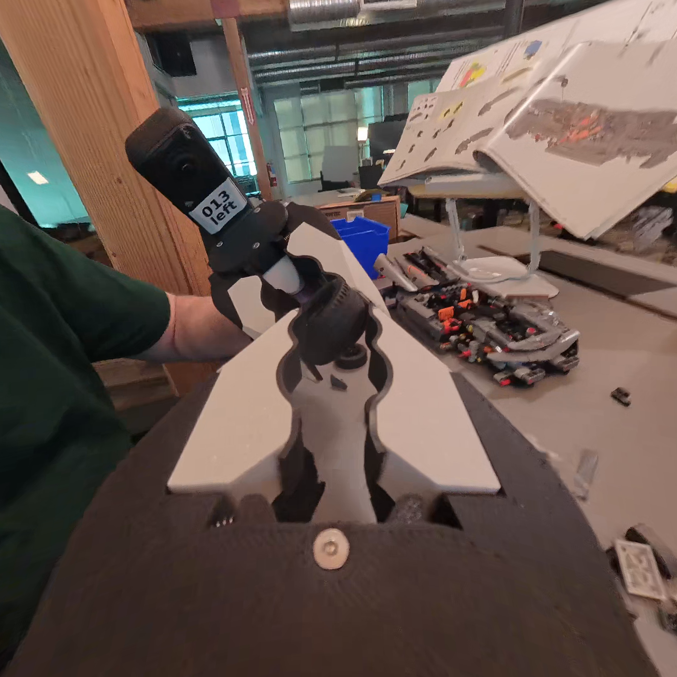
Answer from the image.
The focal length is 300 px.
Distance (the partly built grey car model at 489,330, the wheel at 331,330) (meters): 0.256
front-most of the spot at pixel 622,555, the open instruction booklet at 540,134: spot at pixel 622,555
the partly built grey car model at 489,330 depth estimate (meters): 0.330
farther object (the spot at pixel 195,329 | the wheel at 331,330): spot at pixel 195,329
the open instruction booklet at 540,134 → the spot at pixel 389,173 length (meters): 0.289
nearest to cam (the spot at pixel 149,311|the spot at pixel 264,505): spot at pixel 264,505
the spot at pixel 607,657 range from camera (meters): 0.042
